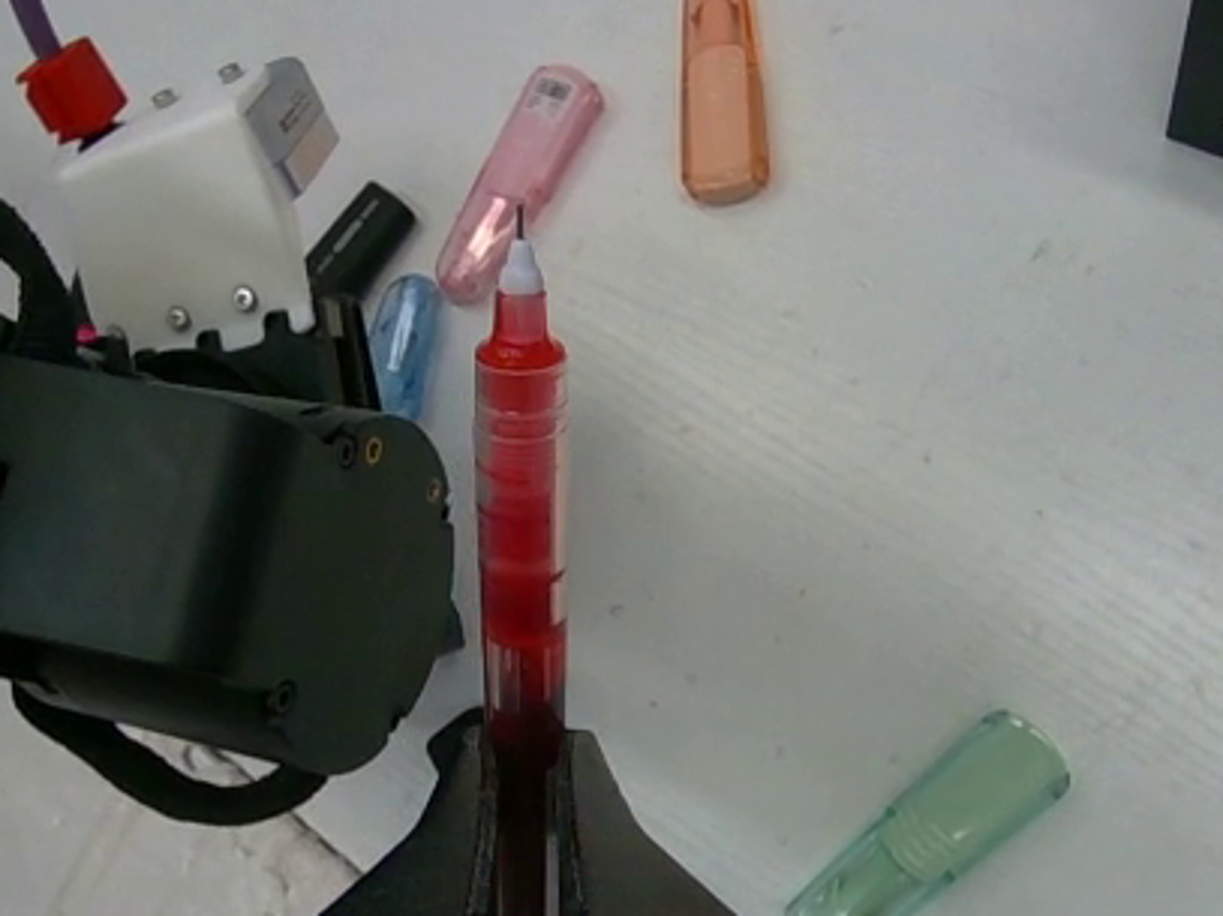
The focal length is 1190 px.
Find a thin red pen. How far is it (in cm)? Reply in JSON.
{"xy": [518, 361], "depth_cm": 11.5}
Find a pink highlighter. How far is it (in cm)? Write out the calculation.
Location: (560, 106)
Edge pixels: (455, 301), (578, 71)
Size in the image = √((578 − 455)² + (301 − 71)²) = 261 px
Actual size ≈ 8.6 cm
Depth = focal length × actual size / size in the image = 1190 × 8.6 / 261 = 39.2 cm
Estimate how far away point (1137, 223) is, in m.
0.33
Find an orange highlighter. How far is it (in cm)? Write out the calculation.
Location: (725, 142)
Edge pixels: (683, 79), (758, 79)
Size in the image = 758 − 683 = 75 px
Actual size ≈ 2.4 cm
Depth = focal length × actual size / size in the image = 1190 × 2.4 / 75 = 38.1 cm
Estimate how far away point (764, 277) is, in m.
0.36
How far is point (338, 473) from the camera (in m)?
0.16
